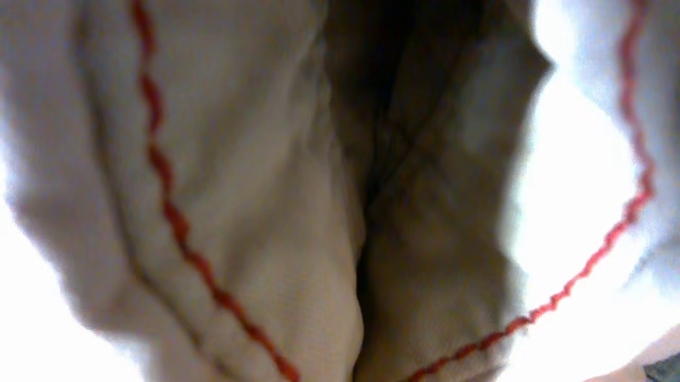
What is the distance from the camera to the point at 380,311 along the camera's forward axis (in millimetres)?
90

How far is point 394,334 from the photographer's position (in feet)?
0.28

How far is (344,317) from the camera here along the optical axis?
79 mm

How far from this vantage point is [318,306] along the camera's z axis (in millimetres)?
73
